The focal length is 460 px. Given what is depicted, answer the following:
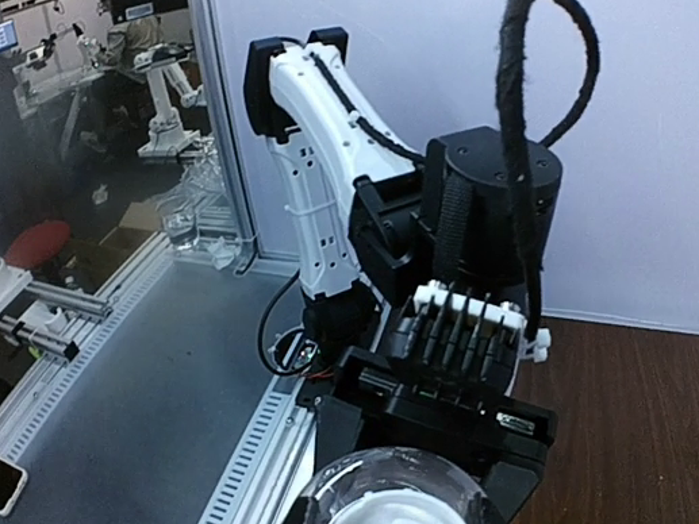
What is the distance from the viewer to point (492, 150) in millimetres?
207

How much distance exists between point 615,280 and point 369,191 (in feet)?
1.823

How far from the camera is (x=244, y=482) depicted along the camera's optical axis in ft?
1.651

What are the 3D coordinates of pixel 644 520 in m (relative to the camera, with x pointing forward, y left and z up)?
(0.393, -0.337, -0.300)

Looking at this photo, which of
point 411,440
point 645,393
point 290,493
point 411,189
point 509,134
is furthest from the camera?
point 645,393

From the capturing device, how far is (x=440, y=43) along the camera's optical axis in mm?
539

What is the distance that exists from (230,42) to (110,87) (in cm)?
316.1

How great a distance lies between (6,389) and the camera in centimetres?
67.1

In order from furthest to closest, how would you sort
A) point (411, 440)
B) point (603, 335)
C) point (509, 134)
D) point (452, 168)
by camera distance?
point (603, 335) → point (452, 168) → point (411, 440) → point (509, 134)

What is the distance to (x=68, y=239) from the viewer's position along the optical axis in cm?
166.3

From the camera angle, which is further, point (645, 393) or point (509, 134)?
point (645, 393)

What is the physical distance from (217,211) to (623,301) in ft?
2.773

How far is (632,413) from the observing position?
20.24 inches

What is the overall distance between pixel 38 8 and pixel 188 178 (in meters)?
3.074

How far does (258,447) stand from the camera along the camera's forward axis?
0.543 meters

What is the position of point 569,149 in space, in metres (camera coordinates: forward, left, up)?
(0.567, -0.300, 0.158)

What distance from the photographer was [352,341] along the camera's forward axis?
59.6 cm

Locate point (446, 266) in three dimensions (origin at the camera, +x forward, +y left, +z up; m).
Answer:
(0.220, -0.047, -0.002)

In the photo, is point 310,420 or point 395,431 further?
point 310,420

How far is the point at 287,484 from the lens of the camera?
498mm

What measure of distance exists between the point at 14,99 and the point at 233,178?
284.2 centimetres

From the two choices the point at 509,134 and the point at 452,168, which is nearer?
the point at 509,134

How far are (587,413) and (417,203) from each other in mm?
431
